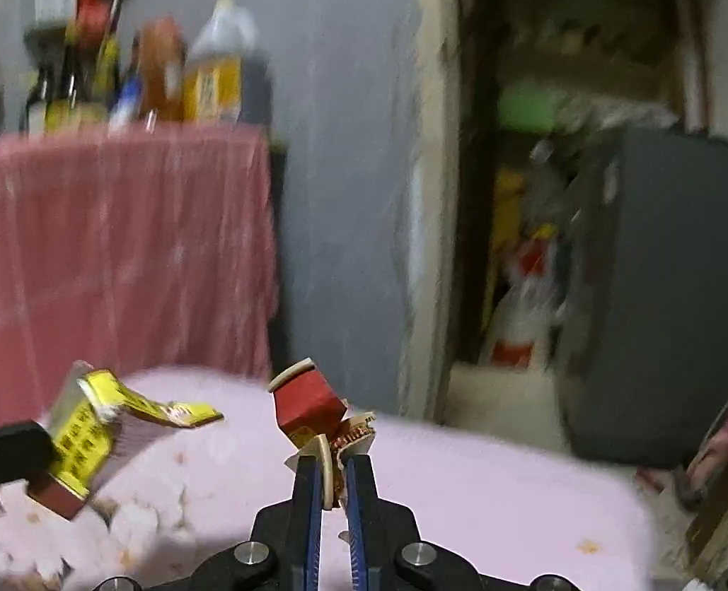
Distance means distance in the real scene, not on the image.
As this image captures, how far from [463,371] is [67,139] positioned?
1424 millimetres

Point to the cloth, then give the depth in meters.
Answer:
(509, 493), 0.245 meters

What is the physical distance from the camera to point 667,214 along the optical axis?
30.50 inches

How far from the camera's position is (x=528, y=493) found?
9.62 inches

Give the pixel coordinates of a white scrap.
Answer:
(696, 590)

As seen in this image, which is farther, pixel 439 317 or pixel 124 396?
pixel 439 317

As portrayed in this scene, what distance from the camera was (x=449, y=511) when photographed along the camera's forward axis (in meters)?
0.233

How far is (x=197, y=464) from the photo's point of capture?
0.267m

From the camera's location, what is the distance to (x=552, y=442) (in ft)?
3.617

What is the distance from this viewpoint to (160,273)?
17.69 inches

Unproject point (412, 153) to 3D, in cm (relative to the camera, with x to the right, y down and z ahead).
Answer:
(7.3, -20.9, 61.2)

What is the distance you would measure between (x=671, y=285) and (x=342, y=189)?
75.2 centimetres

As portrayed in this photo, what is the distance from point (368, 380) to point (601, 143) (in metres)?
0.862

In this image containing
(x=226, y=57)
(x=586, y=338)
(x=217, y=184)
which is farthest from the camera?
(x=586, y=338)

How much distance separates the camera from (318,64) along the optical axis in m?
0.613

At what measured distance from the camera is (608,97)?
4.867 ft

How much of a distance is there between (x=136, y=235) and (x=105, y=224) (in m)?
0.042

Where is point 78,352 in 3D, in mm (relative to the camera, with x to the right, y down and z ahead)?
(-277, 48, 355)

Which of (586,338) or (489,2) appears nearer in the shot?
(586,338)
